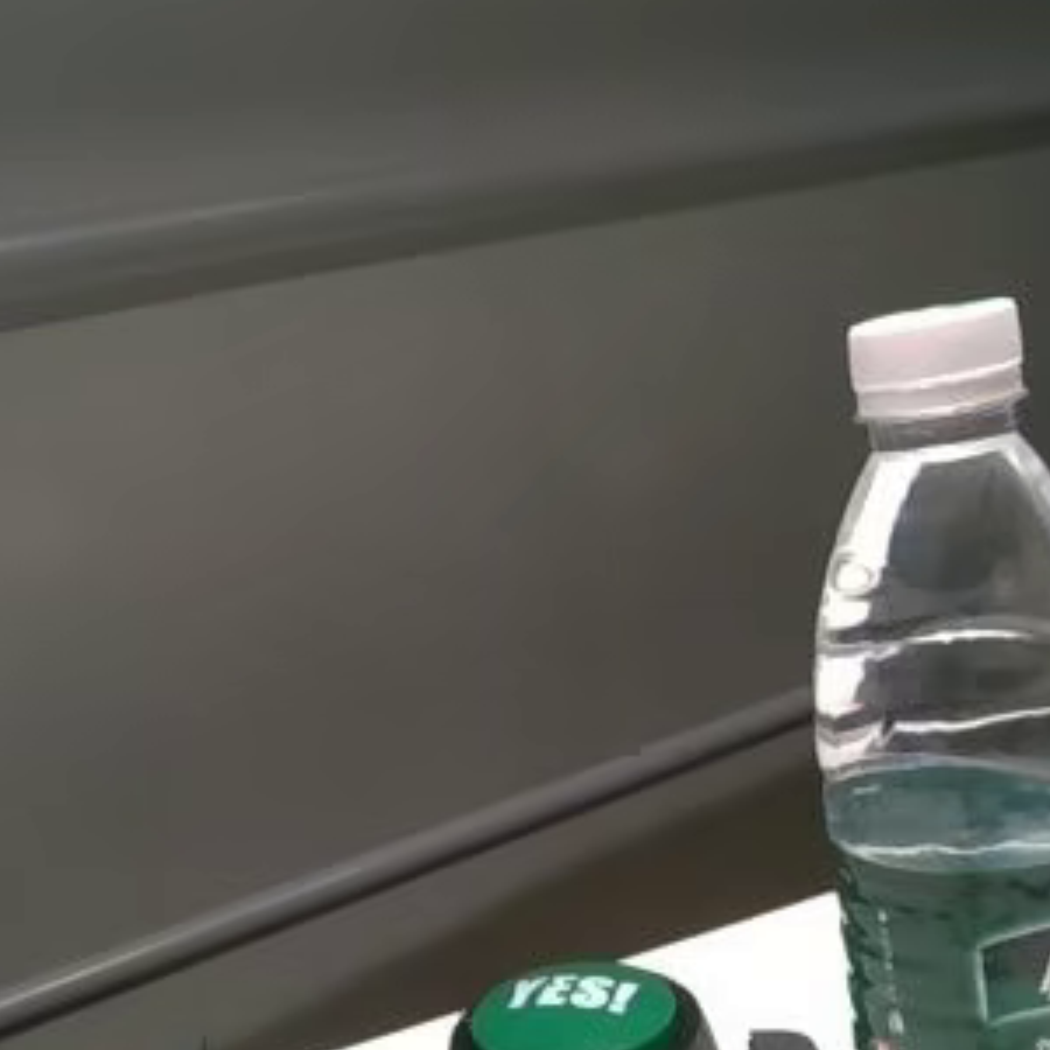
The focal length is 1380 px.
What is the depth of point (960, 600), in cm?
26.4
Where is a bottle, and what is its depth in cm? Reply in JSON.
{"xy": [981, 743], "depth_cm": 26.4}
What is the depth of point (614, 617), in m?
1.006
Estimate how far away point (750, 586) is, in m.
1.052
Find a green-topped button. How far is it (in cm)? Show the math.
Pixel: (575, 1023)
Endpoints: (475, 1036), (677, 1011)
Apparent span = sqrt((677 - 475)**2 + (1036 - 1011)**2) = 204 px
True span ~ 6.0 cm
Distance = focal length * true span / apparent span = 1380 * 6.0 / 204 = 40.6 cm
